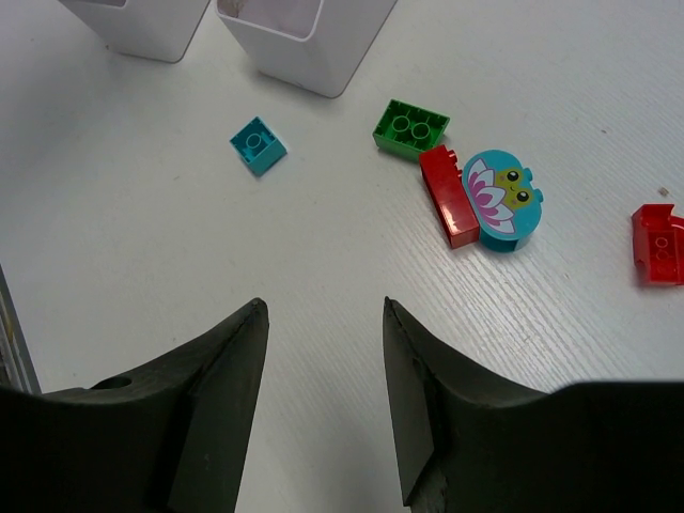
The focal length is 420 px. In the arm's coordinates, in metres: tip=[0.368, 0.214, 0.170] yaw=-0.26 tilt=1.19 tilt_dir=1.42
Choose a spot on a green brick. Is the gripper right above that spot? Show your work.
Green brick: pixel (409, 130)
Where the gripper would land: (389, 348)
Error right in the picture ≈ 0.022 m
Error up in the picture ≈ 0.155 m
Picture right, in the arm's axes = (cos(yaw), sin(yaw)) = (cos(-0.26), sin(-0.26)) = (0.966, -0.257)
Picture up, in the arm's axes = (-sin(yaw), cos(yaw)) = (0.257, 0.966)
Move = error right · picture right + error up · picture up = 0.022 · (0.966, -0.257) + 0.155 · (0.257, 0.966) = (0.061, 0.144) m
New position = tip + move = (0.368, 0.214) + (0.061, 0.144) = (0.429, 0.358) m
Length of the move = √(0.061² + 0.144²) = 0.156 m
Lined up (within 0.02 m)? 0.156 ≥ 0.02, so no
